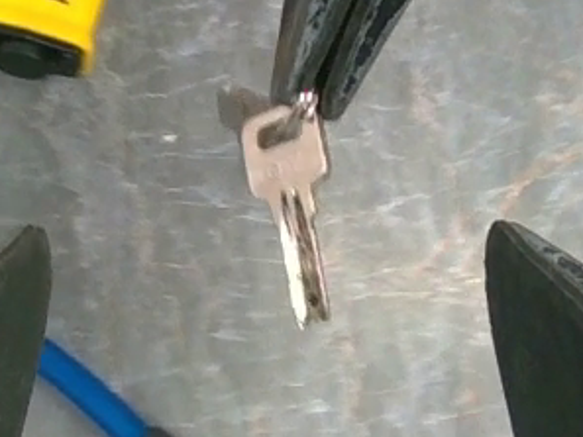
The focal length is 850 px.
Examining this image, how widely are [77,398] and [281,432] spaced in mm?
76

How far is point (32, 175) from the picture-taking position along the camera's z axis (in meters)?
0.33

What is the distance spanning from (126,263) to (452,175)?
0.453 ft

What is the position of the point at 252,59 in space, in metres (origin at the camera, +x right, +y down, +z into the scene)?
(-0.017, -0.068, 0.356)

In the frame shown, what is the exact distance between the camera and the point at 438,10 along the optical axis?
37.4 centimetres

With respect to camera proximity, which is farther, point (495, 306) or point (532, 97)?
point (532, 97)

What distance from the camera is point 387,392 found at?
33.3 cm

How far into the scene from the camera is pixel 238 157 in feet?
1.13

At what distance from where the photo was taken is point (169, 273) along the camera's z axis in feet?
1.08

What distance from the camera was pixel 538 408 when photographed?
122 millimetres

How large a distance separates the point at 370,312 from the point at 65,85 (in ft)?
0.50

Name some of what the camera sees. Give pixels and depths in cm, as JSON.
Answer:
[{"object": "key", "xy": [293, 185], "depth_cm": 15.9}]

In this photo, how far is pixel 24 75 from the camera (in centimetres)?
33.1

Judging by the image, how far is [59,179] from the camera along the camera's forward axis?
1.092ft

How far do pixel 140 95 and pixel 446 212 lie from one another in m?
0.14

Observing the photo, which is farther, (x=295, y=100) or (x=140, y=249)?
(x=140, y=249)

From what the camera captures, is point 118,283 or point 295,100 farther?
point 118,283

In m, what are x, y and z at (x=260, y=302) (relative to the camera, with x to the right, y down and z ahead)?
(-0.012, 0.032, 0.333)
